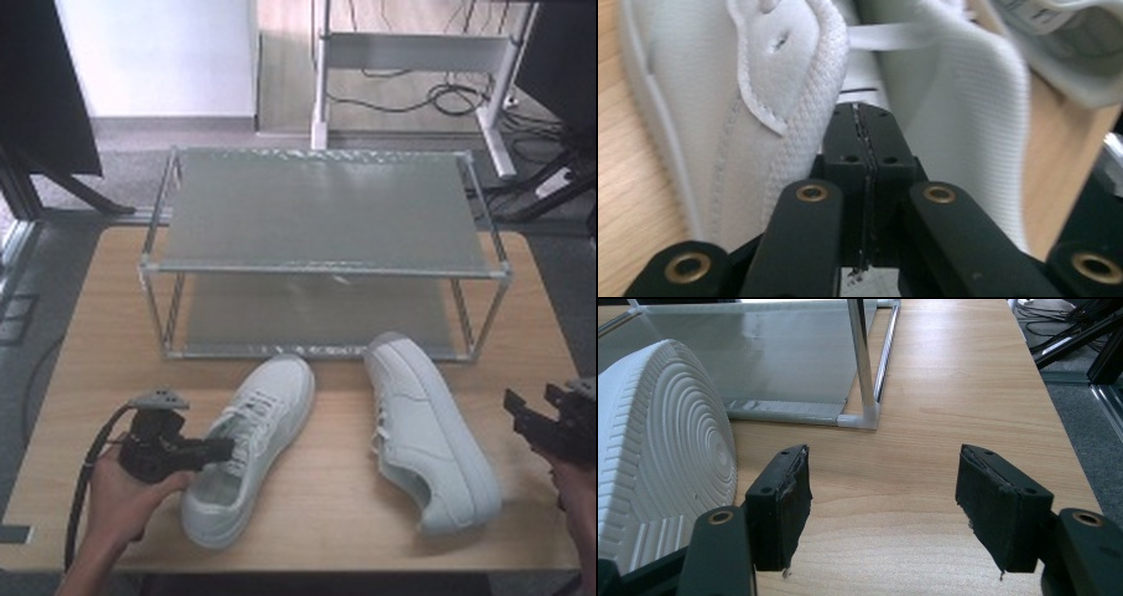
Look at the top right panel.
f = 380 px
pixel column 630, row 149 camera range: 143 mm
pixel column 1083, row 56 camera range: 314 mm
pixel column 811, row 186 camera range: 79 mm
